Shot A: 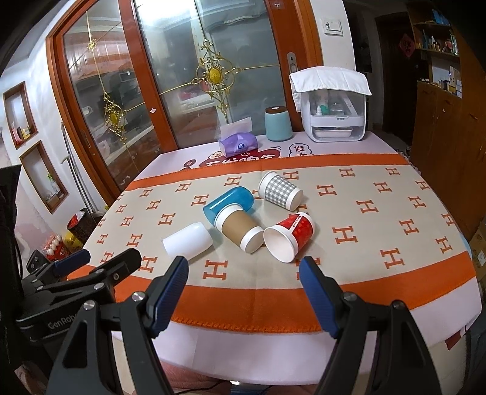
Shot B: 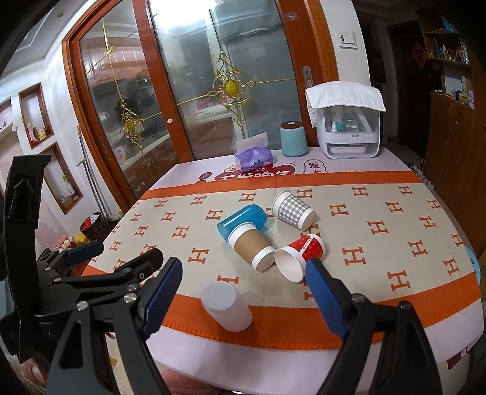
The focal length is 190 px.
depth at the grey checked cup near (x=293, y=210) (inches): 16
